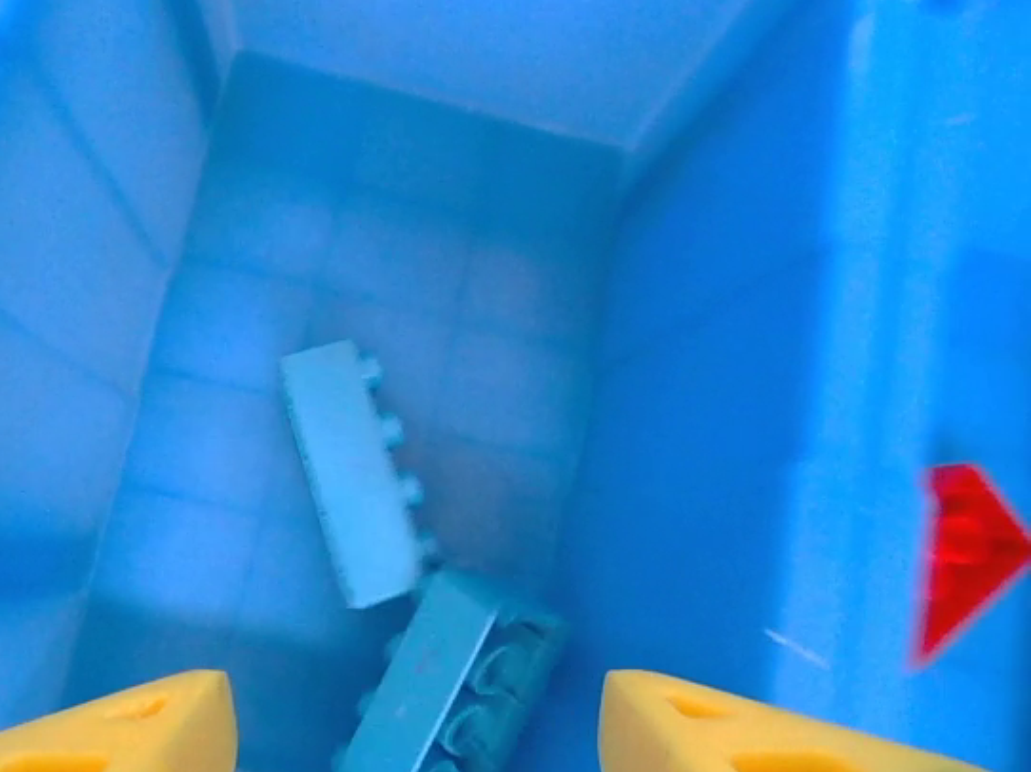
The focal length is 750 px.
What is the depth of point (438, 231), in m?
0.22
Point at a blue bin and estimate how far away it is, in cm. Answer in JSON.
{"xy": [681, 288], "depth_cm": 17.1}
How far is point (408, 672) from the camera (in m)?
0.17
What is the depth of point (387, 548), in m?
0.18
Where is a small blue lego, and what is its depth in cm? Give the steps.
Position in the image: (474, 655)
Edges: (373, 690), (508, 757)
Apparent span = sqrt((508 - 373)^2 + (757 - 690)^2) = 151 px
Real span: about 3.6 cm
Distance from the camera = focal length * real span / apparent span = 750 * 3.6 / 151 = 17.9 cm
